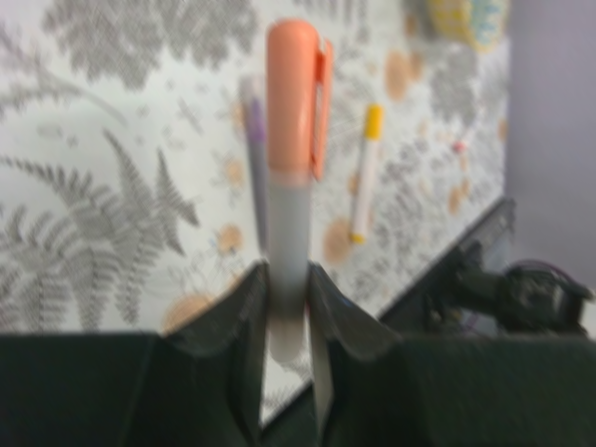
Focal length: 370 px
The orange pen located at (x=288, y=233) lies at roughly 4.4 in from the camera.
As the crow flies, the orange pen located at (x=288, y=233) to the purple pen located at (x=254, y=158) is 5.3 in.
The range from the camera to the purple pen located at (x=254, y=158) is 9.4 in.
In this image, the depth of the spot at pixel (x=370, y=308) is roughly 14.8 in.
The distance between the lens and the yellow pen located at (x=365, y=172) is 13.1 in.
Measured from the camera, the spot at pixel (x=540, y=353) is 1.3 in away.
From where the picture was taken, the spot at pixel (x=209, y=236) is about 8.8 in away.
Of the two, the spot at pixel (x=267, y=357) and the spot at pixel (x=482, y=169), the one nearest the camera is the spot at pixel (x=267, y=357).
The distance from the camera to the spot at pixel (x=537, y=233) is 27.7 in.
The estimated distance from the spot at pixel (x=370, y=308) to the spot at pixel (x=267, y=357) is 5.6 in.
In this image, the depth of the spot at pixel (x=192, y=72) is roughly 7.9 in.
